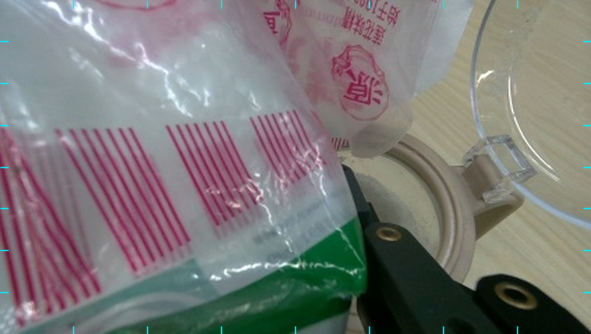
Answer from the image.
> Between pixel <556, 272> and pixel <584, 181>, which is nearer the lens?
Pixel <556, 272>
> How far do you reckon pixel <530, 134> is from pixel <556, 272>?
About 102 mm
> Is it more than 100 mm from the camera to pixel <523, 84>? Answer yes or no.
Yes
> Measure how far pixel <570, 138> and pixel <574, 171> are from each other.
About 29 mm
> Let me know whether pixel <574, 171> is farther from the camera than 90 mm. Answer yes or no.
Yes
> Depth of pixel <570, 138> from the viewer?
About 221 mm
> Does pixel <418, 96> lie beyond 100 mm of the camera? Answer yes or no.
Yes
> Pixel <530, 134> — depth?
About 225 mm
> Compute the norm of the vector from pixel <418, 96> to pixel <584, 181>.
About 125 mm
